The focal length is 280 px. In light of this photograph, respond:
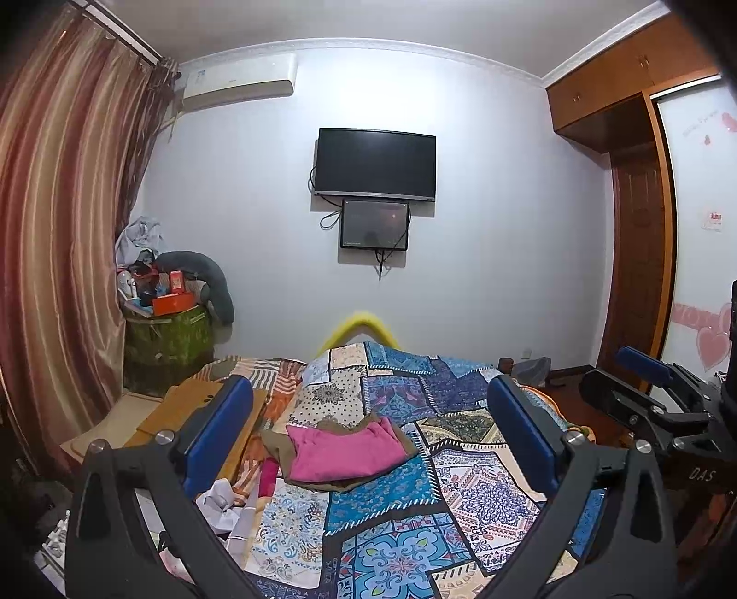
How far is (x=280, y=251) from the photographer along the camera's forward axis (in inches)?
65.92

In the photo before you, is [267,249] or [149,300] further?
[267,249]

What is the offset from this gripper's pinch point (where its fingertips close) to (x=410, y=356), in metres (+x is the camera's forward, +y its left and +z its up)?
(0.924, -0.157, -0.193)

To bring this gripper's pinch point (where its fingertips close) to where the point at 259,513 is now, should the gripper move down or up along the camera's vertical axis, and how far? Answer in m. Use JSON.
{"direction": "down", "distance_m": 0.333}

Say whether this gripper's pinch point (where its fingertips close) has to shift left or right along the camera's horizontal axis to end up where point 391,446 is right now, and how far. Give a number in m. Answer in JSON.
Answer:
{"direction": "right", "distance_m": 0.048}

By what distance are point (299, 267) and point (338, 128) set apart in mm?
901

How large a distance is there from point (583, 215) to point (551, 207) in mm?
397

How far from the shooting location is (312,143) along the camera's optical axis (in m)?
1.572

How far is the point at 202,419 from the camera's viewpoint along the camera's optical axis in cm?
8.4

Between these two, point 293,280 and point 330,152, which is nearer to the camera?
point 330,152

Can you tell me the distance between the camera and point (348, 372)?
924 millimetres

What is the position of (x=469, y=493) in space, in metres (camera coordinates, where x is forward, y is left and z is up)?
(0.397, -0.181, -0.354)

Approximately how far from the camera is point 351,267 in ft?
5.658

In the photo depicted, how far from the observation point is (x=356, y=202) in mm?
1590

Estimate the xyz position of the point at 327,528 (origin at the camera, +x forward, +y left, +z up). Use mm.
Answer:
(371, 74, -408)

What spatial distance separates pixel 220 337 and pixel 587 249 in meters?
2.919

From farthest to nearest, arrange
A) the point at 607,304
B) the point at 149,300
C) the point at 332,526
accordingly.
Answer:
the point at 607,304 > the point at 149,300 > the point at 332,526

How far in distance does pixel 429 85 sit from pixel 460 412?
198.0 centimetres

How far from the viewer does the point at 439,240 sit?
5.680ft

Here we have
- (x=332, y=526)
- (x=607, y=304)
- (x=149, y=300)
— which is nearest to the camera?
(x=332, y=526)

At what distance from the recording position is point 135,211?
4.779 ft

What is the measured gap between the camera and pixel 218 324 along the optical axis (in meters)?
1.706

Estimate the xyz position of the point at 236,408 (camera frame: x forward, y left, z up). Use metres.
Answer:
(0.103, 0.056, -0.047)

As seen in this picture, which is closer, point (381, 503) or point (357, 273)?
point (381, 503)

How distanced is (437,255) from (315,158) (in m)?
0.983

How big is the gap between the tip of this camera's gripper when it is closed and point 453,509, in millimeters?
408

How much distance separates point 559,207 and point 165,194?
9.641 feet
